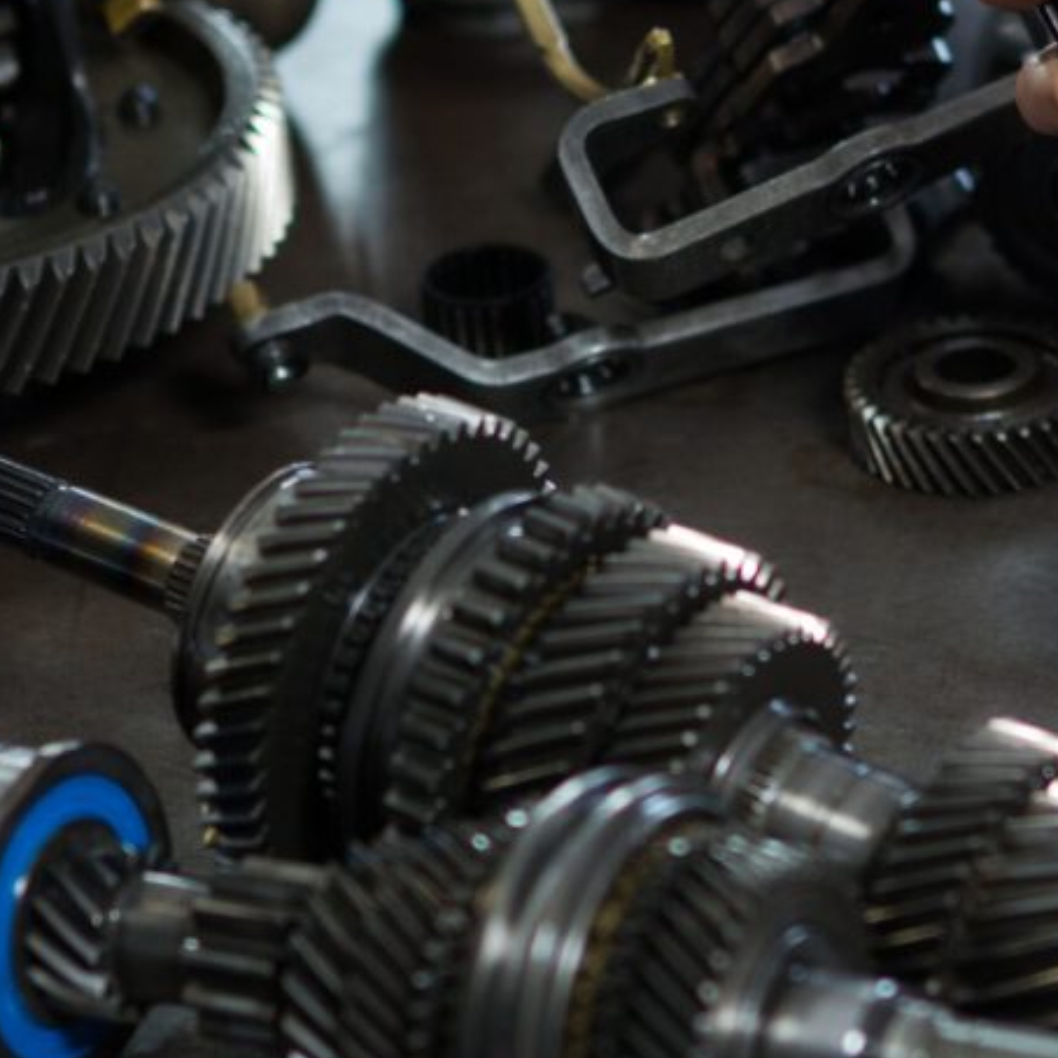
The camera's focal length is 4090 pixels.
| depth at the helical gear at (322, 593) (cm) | 92.6 |
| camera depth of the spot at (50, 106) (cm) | 123.1 |
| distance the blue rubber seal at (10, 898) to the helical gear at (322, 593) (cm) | 9.7 |
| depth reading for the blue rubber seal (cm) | 90.5 |
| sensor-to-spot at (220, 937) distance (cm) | 89.3 |
